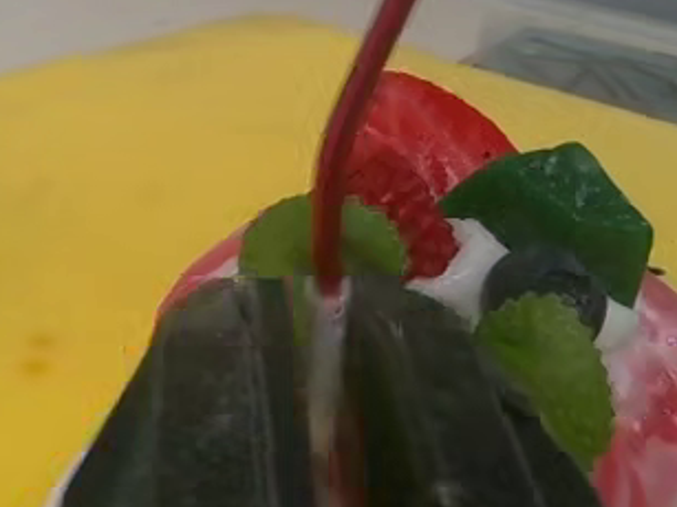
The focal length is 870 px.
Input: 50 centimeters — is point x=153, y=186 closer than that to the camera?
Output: yes
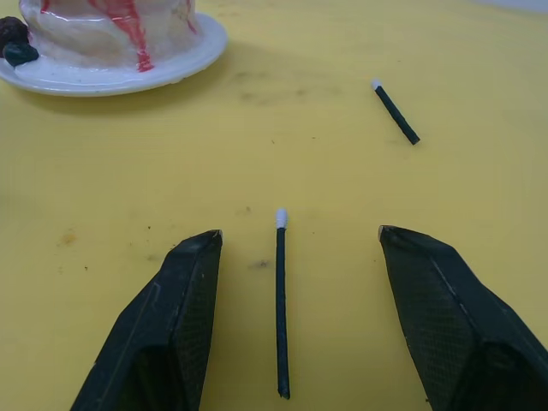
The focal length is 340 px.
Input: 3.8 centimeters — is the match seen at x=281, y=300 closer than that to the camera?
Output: no
